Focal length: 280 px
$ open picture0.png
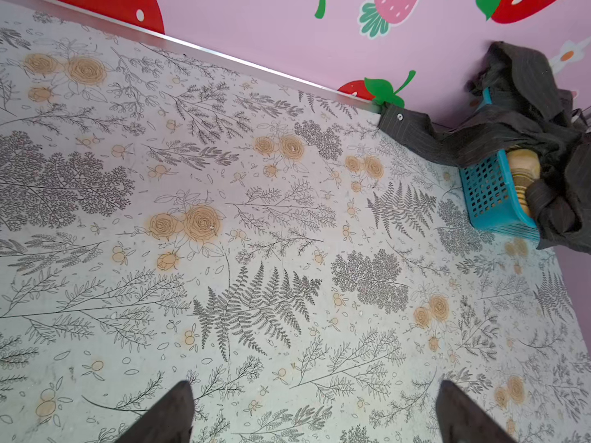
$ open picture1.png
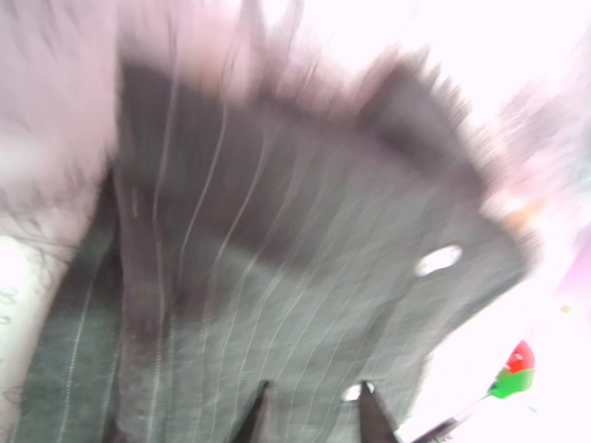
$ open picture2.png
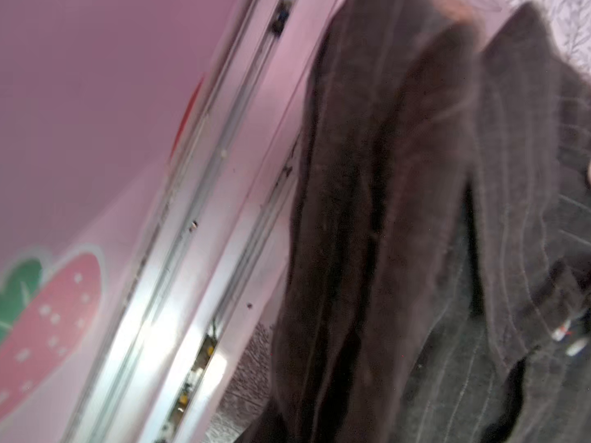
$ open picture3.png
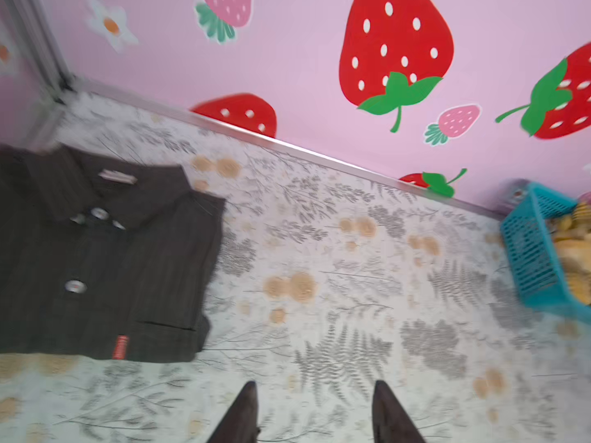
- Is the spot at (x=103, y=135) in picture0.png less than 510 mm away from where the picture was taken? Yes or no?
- Yes.
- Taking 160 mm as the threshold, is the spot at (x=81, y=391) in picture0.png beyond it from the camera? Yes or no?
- Yes.
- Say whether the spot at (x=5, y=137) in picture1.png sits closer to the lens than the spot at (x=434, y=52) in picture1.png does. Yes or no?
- Yes.
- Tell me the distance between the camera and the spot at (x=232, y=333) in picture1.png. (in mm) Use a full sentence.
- The estimated depth of the spot at (x=232, y=333) in picture1.png from the camera is 125 mm.
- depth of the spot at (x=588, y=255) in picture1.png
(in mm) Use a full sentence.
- The distance between the lens and the spot at (x=588, y=255) in picture1.png is 507 mm.
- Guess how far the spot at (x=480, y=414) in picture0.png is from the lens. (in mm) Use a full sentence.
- From the lens, the spot at (x=480, y=414) in picture0.png is about 69 mm away.
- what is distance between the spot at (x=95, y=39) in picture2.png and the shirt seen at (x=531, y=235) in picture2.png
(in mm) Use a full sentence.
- The distance separating the spot at (x=95, y=39) in picture2.png and the shirt seen at (x=531, y=235) in picture2.png is roughly 170 mm.
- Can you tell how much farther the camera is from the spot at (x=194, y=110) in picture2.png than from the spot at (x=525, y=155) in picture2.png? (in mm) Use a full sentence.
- Along the optical axis, the spot at (x=194, y=110) in picture2.png is offset behind the spot at (x=525, y=155) in picture2.png by 22 mm.
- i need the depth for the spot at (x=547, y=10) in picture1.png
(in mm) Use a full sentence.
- The depth of the spot at (x=547, y=10) in picture1.png is 172 mm.
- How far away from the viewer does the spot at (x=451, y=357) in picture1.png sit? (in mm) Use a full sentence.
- Looking through the camera, the spot at (x=451, y=357) in picture1.png is about 352 mm away.
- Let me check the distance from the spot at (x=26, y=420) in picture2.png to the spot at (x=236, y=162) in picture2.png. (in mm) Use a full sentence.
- Going straight from the spot at (x=26, y=420) in picture2.png to the spot at (x=236, y=162) in picture2.png covers 145 mm.
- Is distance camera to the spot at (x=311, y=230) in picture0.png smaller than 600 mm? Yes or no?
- Yes.
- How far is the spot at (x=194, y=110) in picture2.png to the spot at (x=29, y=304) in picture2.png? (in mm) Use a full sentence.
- distance from the spot at (x=194, y=110) in picture2.png to the spot at (x=29, y=304) in picture2.png is roughly 98 mm
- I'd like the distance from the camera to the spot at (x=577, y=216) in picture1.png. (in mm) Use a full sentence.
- Measured from the camera, the spot at (x=577, y=216) in picture1.png is 411 mm away.
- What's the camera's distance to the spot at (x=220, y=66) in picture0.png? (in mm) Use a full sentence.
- The spot at (x=220, y=66) in picture0.png is at a depth of 427 mm.
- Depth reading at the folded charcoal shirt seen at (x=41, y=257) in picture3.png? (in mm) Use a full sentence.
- Looking through the camera, the folded charcoal shirt seen at (x=41, y=257) in picture3.png is about 320 mm away.
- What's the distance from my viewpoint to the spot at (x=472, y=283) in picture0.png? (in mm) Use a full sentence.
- The spot at (x=472, y=283) in picture0.png sits 440 mm from the camera.
